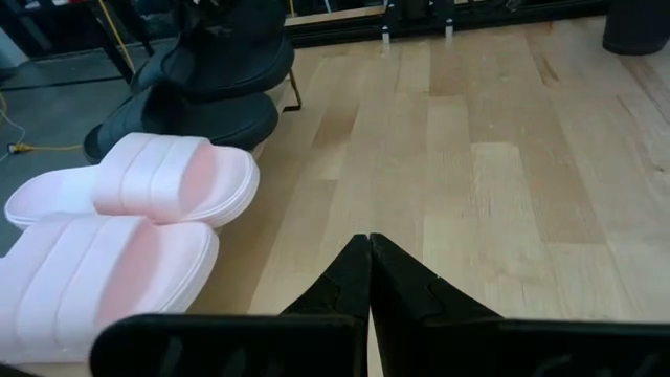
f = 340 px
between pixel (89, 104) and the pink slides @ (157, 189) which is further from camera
Pixel (89, 104).

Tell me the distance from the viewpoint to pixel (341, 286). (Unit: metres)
Approximately 0.069 metres.

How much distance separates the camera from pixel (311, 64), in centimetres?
Approximately 60.8 centimetres.

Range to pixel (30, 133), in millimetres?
Approximately 2847 millimetres.

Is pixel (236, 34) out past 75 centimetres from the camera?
No.

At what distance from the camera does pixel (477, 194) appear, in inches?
Approximately 12.8 inches.

